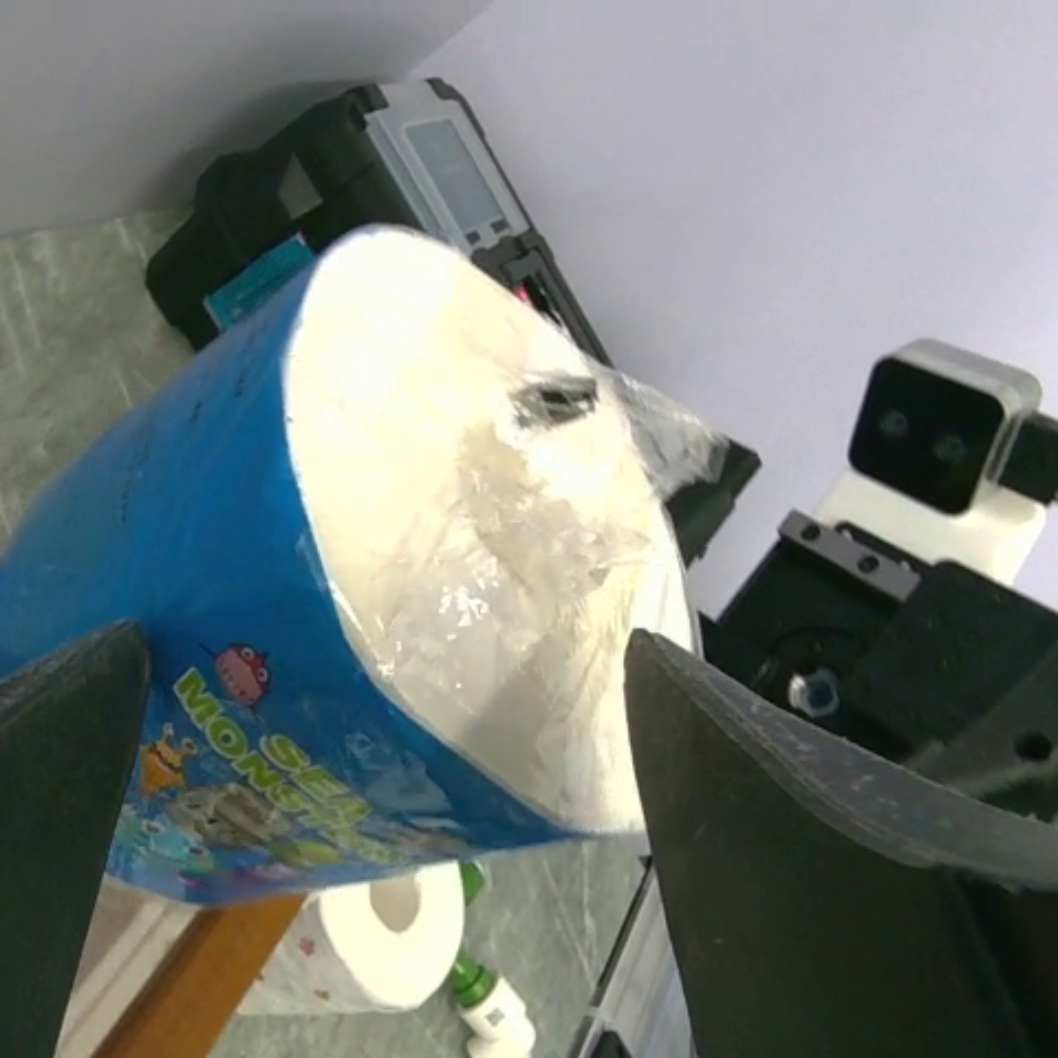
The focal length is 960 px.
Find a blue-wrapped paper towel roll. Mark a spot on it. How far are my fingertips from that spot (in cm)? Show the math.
Where the fingertips would meet: pixel (381, 647), depth ~ 14.9 cm
Blue-wrapped paper towel roll: pixel (362, 516), depth ~ 13.5 cm
Forward = object depth - fingertip depth = 13.5 - 14.9 = -1.4 cm
Right of the fingertips ~ -0.2 cm
Down from the fingertips ~ -2.0 cm
Straight-line distance = sqrt(forward**2 + right**2 + down**2) = sqrt((-1.4)**2 + (-0.2)**2 + (-2.0)**2) = 2.4 cm
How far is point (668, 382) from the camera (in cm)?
73.2
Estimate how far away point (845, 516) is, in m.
0.30
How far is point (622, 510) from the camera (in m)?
0.18
